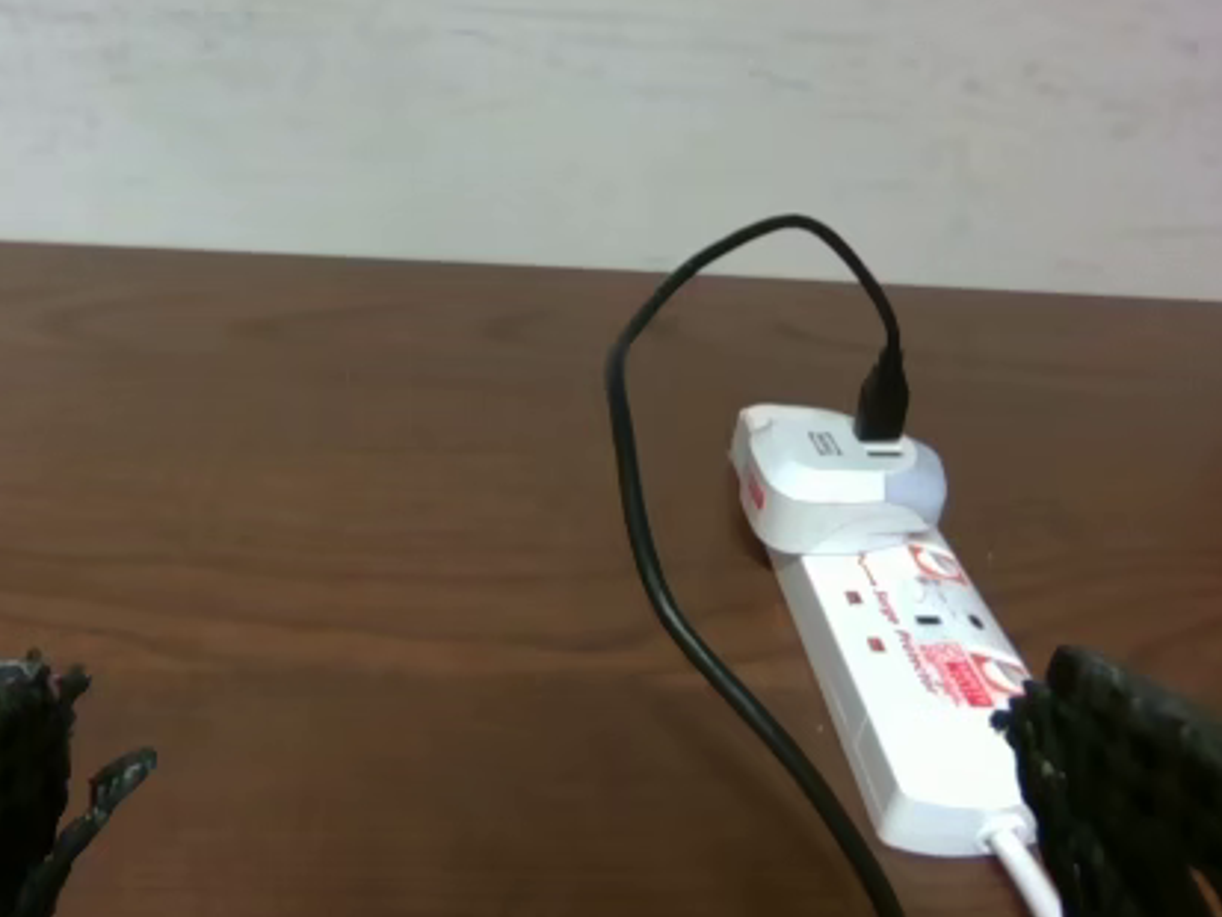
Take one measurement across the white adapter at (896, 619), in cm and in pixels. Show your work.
Real span ~ 15.8 cm
Opposite edges: (810, 408), (991, 849)
Apparent span = sqrt((991 - 810)**2 + (849 - 408)**2) = 477 px
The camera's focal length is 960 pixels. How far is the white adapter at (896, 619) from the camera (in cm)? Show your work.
Depth = focal length * real span / apparent span = 960 * 15.8 / 477 = 31.8 cm
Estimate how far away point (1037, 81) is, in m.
0.583
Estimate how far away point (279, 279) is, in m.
0.592
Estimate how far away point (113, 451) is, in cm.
42.6
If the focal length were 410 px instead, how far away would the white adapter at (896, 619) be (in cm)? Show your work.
Depth = focal length * real span / apparent span = 410 * 15.8 / 477 = 13.6 cm
